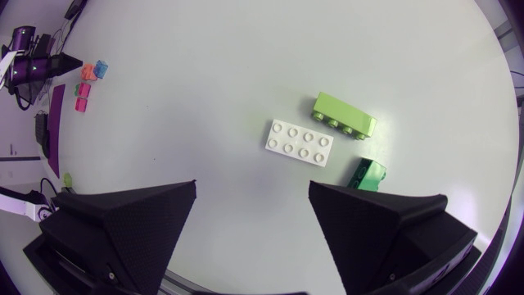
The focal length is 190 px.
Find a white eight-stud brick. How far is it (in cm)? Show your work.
Location: (299, 142)
Opposite edges: (268, 133), (329, 152)
Apparent span = √((329 − 268)² + (152 − 133)²) = 64 px
Real span ≈ 6.3 cm
Depth = focal length × real span ÷ apparent span = 190 × 6.3 ÷ 64 = 18.7 cm
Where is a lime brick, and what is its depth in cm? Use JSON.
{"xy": [344, 115], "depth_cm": 15.7}
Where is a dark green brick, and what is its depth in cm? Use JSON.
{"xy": [366, 174], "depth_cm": 15.0}
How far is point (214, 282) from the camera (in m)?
0.218
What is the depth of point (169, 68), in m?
0.239
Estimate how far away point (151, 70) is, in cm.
24.9
